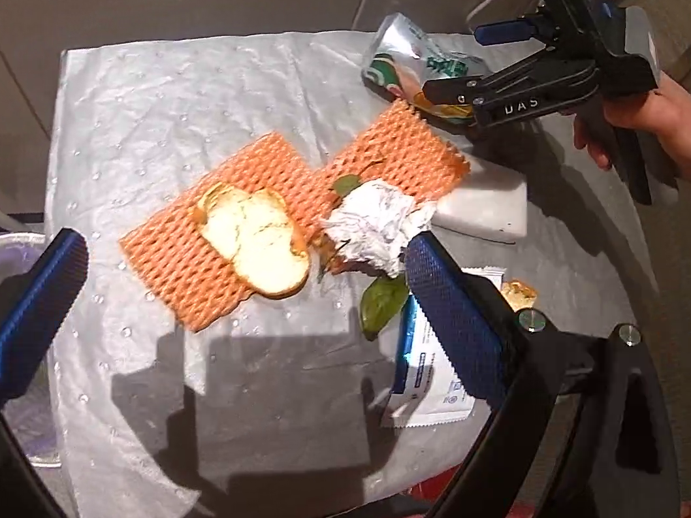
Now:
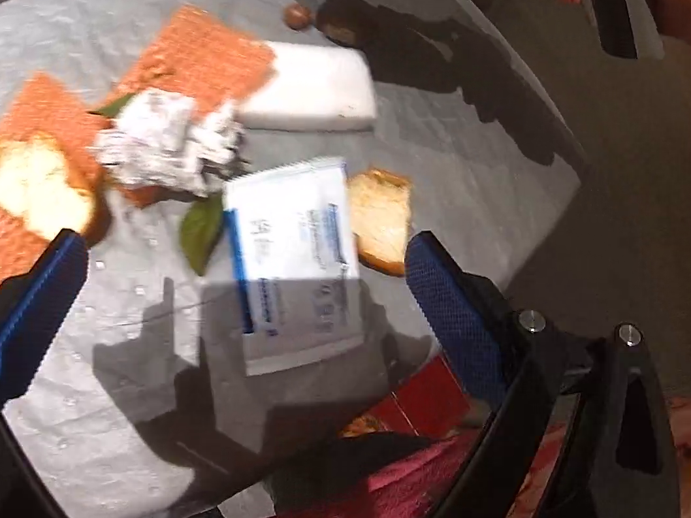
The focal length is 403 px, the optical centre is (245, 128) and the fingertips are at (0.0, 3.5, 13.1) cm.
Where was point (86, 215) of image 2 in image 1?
[300, 274]
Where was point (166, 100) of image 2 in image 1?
[394, 196]
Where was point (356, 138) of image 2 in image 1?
[503, 249]
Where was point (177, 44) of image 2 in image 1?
[390, 135]
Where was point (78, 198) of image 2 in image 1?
[291, 256]
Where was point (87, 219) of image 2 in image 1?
[300, 278]
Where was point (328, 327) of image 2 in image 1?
[452, 400]
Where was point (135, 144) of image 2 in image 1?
[367, 228]
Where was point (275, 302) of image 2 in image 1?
[426, 373]
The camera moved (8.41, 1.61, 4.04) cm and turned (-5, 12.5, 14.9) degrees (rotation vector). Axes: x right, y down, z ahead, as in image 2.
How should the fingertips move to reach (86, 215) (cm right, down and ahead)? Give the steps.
In image 1: (300, 274)
Lens distortion: too large to triangulate
Depth ≈ 19.4 cm
Right of the camera ≈ -8.2 cm
Down from the camera ≈ 4.5 cm
Offset = (right, down, depth) - fingertips = (-8.2, 4.5, 19.4) - (0.0, 3.5, 13.1) = (-8.2, 1.0, 6.3) cm
Is that point where the fingertips would close? no
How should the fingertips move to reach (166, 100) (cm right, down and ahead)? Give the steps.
In image 1: (394, 196)
Lens distortion: too large to triangulate
Depth ≈ 20.6 cm
Right of the camera = (x - centre x) · depth / focal length = (166 - 245) · 20.6 / 403 = -4.0 cm
Down from the camera = (y - centre y) · depth / focal length = (100 - 128) · 20.6 / 403 = -1.4 cm
Offset = (right, down, depth) - fingertips = (-4.0, -1.4, 20.6) - (0.0, 3.5, 13.1) = (-4.0, -4.9, 7.5) cm
Is that point where the fingertips would close? no
